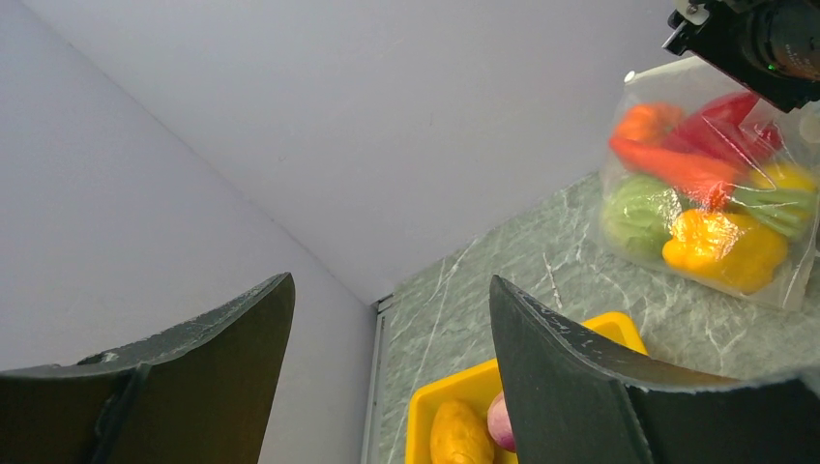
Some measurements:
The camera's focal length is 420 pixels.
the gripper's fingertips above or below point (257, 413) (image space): above
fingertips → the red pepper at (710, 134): 41.6 centimetres
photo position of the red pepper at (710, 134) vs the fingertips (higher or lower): higher
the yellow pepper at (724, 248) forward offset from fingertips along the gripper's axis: 13.3 centimetres
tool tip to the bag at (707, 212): 34.6 centimetres
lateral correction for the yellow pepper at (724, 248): right
